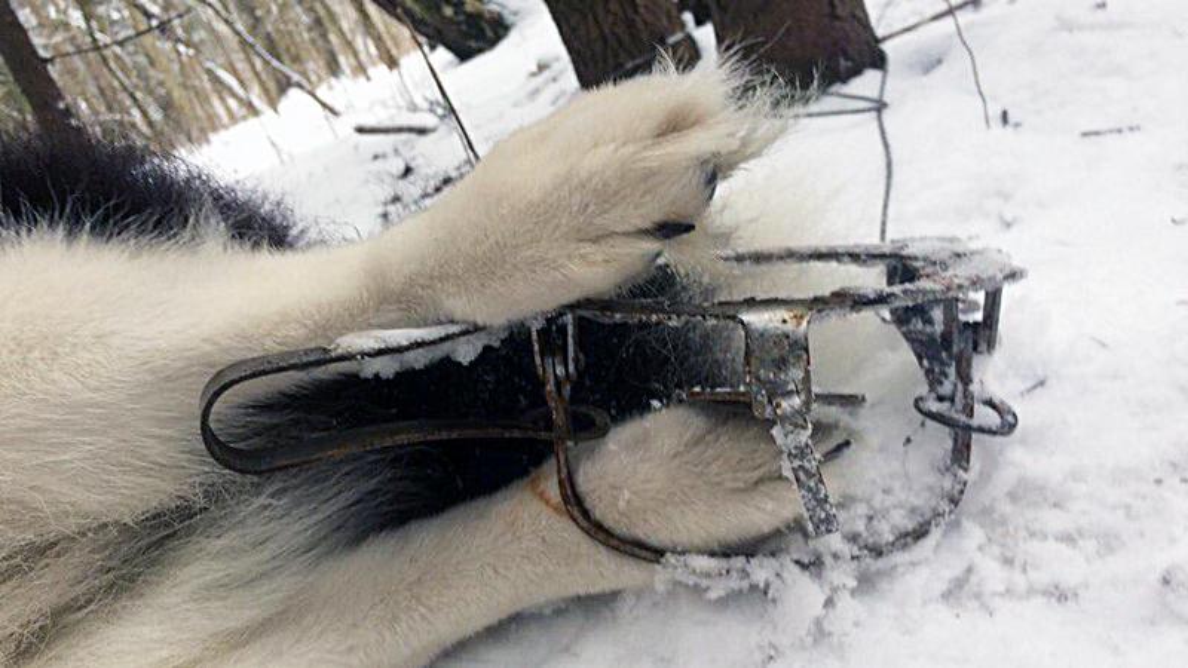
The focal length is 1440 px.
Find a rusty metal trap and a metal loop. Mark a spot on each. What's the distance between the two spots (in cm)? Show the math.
Rusty metal trap: pixel (747, 376), depth ≈ 56.9 cm
Metal loop: pixel (965, 422), depth ≈ 59.4 cm
Difference in the image plane ≈ 9.5 cm
Depth difference = 59.4 - 56.9 = 2.5 cm
Total distance = √(difference in the image plane² + depth difference²) = √(9.5² + 2.5²) = 9.8 cm
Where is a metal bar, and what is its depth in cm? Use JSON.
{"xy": [787, 403], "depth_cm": 56.6}
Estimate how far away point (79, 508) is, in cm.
61.4
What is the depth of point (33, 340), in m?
0.61
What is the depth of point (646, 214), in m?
0.58
